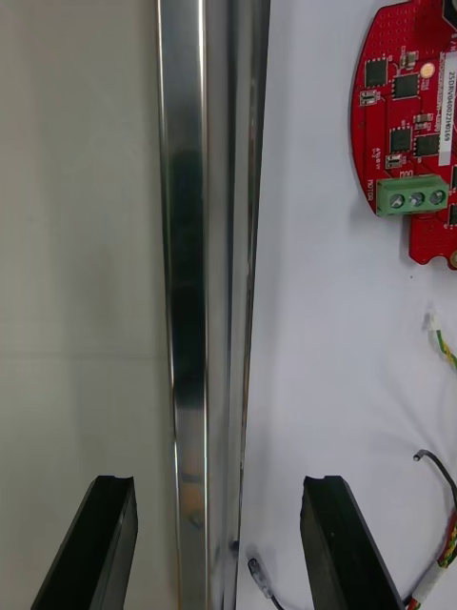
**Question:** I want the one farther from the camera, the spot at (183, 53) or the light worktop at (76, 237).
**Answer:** the light worktop at (76, 237)

